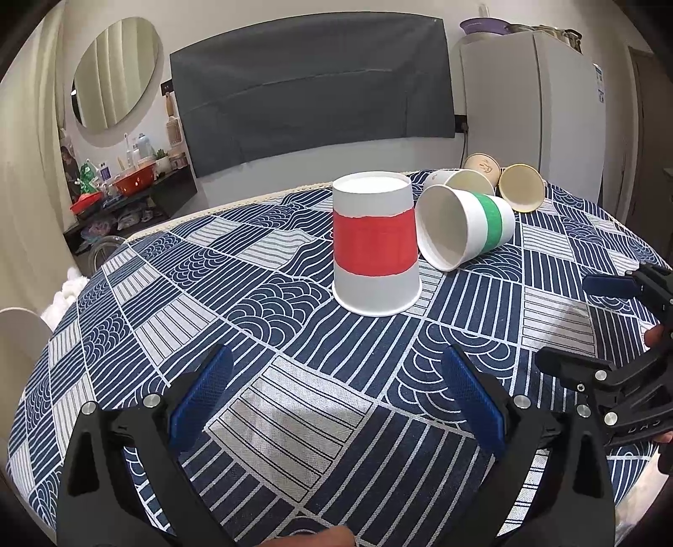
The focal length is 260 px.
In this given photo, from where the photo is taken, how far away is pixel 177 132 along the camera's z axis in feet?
2.648

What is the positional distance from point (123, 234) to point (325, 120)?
0.902 meters

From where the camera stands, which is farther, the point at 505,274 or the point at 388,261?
the point at 505,274

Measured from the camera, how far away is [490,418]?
0.062 metres

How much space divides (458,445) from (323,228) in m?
0.276

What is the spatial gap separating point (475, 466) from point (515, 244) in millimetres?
242

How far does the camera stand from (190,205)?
100.5cm

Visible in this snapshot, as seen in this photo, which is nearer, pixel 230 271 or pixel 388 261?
pixel 388 261

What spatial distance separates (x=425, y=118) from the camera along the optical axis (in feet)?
3.003

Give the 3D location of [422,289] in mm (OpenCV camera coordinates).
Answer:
(72, 12, 206)

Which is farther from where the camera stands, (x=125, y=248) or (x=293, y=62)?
(x=293, y=62)

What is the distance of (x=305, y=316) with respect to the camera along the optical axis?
196mm

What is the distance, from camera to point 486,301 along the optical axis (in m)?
0.181

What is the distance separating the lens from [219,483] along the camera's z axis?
0.094 m

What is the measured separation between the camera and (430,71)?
2.596 feet

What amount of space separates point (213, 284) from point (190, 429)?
0.206 meters

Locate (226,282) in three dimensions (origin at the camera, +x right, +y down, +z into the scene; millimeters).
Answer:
(-111, 9, 248)
